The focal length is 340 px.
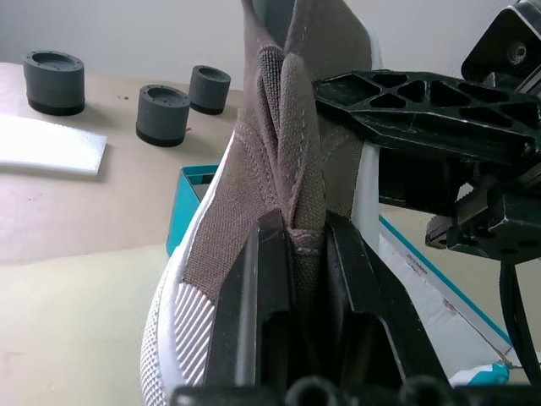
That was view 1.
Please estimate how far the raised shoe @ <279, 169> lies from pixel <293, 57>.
3.2 cm
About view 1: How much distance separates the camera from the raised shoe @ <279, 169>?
8.7 cm
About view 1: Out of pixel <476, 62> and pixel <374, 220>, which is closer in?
Pixel <374, 220>
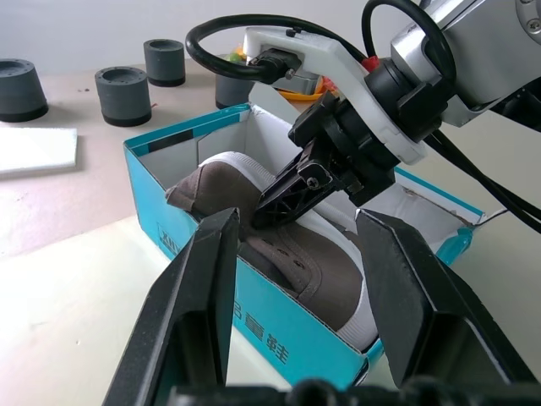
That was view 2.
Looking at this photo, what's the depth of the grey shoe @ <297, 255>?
23.3 cm
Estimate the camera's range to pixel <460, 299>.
6.3 cm
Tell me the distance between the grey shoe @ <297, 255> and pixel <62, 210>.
23.9 cm
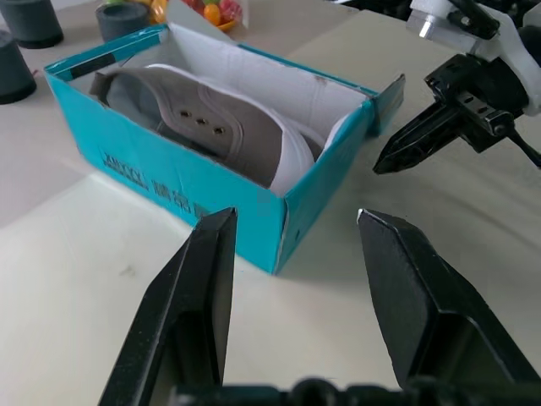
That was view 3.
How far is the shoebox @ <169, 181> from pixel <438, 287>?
21.8 cm
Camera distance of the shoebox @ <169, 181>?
25.0 cm
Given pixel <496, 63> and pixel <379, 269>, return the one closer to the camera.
Pixel <379, 269>
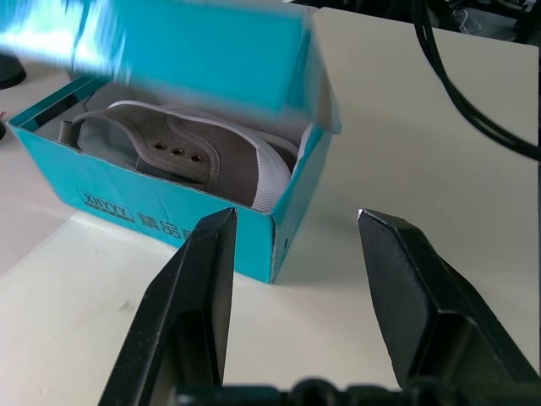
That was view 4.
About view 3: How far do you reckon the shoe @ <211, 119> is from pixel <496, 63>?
19.8 cm
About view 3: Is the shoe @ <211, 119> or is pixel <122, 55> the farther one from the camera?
Pixel <122, 55>
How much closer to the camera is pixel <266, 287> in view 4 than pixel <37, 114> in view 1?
15.8 cm
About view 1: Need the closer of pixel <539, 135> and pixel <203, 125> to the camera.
Pixel <539, 135>
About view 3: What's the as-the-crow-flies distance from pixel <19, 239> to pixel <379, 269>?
28.5 cm
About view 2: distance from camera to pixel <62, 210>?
32.0 cm
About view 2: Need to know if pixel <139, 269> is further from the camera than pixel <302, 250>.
Yes
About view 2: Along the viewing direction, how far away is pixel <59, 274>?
26.5 cm
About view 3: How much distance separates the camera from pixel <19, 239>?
25.9 cm
